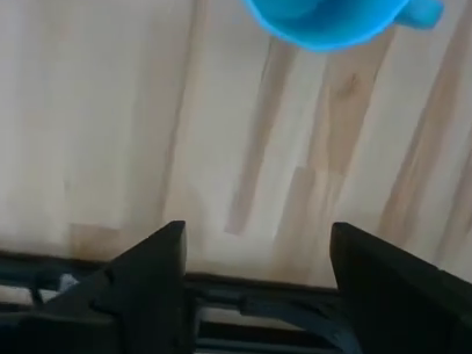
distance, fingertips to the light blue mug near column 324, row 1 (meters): 0.194
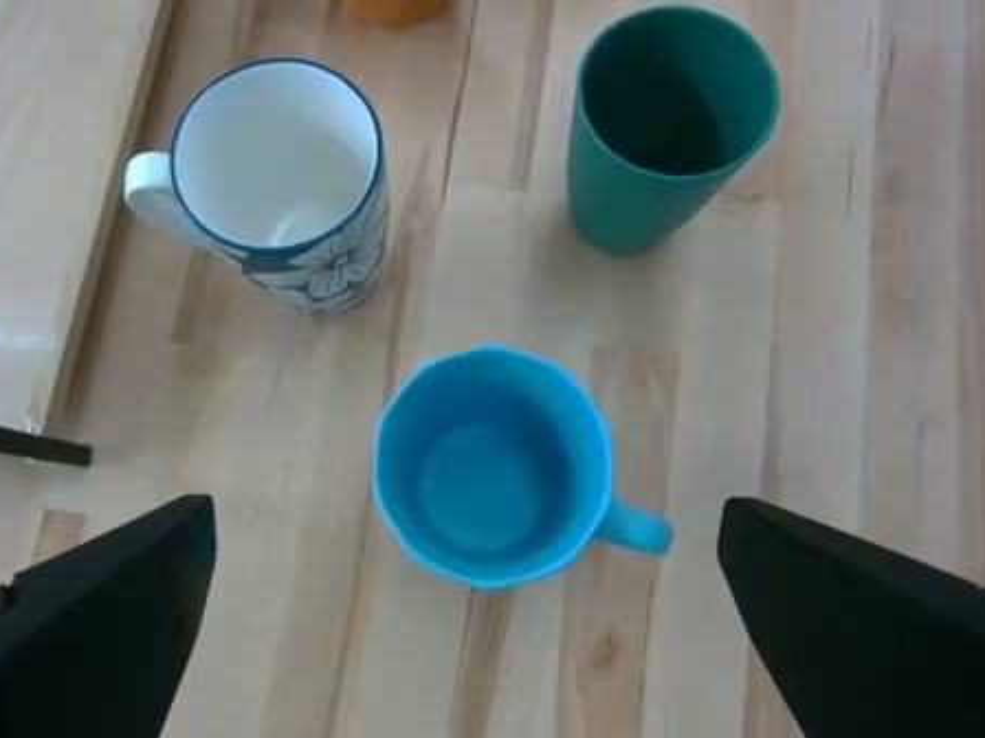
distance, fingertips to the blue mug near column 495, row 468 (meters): 0.240
